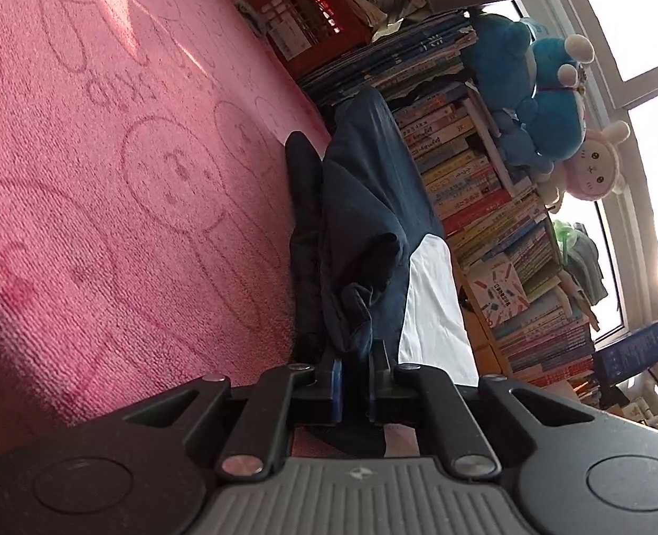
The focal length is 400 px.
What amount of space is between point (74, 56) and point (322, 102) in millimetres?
488

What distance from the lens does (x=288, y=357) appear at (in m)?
0.17

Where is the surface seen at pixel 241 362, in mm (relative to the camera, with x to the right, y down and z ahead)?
(-33, 35, 142)

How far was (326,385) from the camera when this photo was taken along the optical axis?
10.1cm

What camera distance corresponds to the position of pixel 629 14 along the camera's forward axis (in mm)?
564

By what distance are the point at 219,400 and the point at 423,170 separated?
645 millimetres

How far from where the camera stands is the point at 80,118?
11.0 centimetres

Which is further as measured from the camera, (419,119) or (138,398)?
(419,119)

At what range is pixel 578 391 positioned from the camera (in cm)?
77.6

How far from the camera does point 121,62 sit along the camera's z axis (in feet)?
0.47

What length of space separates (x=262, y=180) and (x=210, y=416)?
0.623 feet

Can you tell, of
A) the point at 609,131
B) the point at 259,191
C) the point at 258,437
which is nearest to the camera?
the point at 258,437

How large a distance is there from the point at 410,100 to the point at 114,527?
0.61 metres

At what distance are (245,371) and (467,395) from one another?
0.08 metres

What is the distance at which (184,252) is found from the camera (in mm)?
140

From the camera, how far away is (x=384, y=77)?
54.2 cm

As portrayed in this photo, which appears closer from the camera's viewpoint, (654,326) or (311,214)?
(311,214)

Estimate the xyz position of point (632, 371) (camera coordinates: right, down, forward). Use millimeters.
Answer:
(744, 268, 739)

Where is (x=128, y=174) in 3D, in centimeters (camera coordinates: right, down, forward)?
(-7.3, -3.3, 12.6)

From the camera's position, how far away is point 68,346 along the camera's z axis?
0.08 metres

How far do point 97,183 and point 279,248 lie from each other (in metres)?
0.12

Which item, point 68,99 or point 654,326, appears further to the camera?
point 654,326

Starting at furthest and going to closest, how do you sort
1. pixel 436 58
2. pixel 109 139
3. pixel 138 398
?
pixel 436 58 > pixel 109 139 > pixel 138 398
